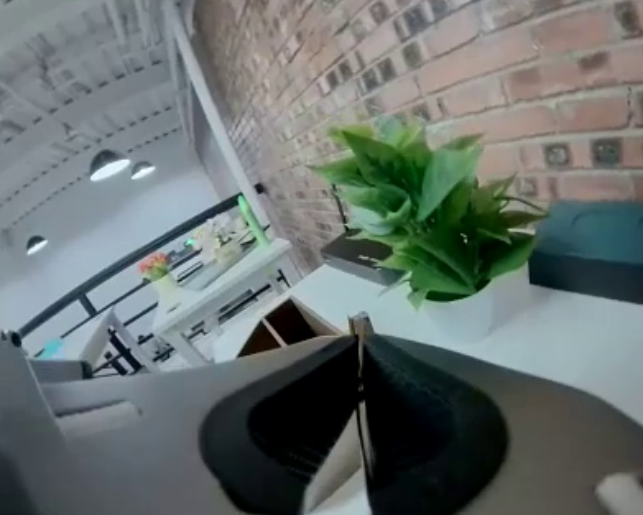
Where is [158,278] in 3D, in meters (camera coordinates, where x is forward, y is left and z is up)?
(1.071, 0.740, -0.112)

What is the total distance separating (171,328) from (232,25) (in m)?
1.304

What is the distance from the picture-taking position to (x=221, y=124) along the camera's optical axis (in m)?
1.416

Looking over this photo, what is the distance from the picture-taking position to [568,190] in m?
0.272

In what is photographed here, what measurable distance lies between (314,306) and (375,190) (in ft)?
1.226

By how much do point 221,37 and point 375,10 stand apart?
1.165 meters

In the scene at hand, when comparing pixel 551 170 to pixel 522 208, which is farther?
pixel 522 208

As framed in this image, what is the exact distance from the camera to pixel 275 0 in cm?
55.3

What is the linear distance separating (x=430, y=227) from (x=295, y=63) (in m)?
0.791

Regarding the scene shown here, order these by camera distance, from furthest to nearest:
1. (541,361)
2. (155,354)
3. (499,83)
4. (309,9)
(155,354), (309,9), (499,83), (541,361)

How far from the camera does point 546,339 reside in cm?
21.6

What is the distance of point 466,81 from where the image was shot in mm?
314

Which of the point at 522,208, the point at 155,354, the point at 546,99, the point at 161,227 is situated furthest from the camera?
the point at 161,227

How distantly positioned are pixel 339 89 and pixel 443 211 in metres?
0.580

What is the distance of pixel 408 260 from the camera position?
0.243 m

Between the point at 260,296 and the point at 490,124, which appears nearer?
the point at 490,124

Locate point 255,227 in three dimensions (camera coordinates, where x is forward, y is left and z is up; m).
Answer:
(1.033, 0.275, 0.119)

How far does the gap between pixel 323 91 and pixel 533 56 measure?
585 millimetres

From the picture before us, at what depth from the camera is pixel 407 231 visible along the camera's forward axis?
23.5 centimetres

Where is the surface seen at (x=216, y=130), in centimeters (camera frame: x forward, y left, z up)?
(142.1, 69.2, 77.3)

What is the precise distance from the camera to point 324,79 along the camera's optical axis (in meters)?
0.615

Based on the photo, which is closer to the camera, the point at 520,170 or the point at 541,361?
the point at 541,361

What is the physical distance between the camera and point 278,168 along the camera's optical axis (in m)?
1.328
